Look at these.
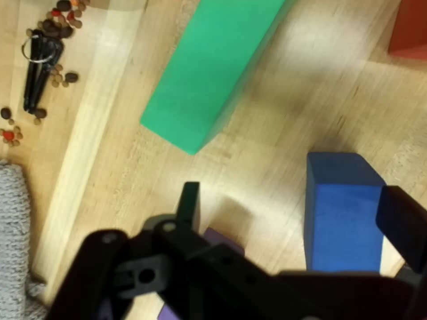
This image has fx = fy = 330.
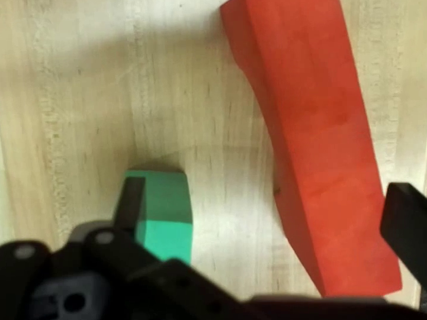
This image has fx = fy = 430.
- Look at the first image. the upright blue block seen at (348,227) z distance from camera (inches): 6.9
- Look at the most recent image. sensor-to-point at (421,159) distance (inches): 10.9
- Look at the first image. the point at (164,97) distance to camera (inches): 7.0
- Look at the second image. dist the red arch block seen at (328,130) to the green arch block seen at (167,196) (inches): 3.4
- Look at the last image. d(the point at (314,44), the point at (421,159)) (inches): 5.6
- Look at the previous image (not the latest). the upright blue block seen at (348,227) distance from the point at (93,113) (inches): 8.4
